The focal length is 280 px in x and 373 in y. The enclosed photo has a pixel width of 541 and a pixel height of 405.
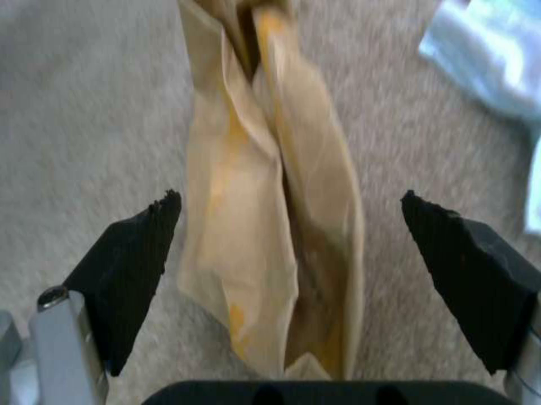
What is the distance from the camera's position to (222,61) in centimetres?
14.9

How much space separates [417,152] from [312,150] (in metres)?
0.082

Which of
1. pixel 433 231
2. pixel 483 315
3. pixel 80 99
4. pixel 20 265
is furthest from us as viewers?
pixel 80 99

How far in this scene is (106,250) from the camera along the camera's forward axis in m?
0.084

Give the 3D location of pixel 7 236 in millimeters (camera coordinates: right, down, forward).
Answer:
(-198, 20, 204)

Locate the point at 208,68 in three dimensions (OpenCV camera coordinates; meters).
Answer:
(-0.037, -0.058, 0.160)

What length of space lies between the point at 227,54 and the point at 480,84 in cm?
15.5

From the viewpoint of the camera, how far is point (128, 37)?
0.253 metres

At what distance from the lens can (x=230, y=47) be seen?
0.150 m

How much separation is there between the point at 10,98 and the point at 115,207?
0.163 meters

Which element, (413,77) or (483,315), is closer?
(483,315)

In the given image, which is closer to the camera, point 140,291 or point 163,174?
point 140,291

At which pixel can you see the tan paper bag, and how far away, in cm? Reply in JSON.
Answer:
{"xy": [270, 225], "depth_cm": 12.8}

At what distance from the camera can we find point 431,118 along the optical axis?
0.172m

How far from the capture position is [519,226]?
143 millimetres

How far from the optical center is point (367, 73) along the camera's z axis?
0.630 ft

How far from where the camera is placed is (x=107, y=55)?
250mm
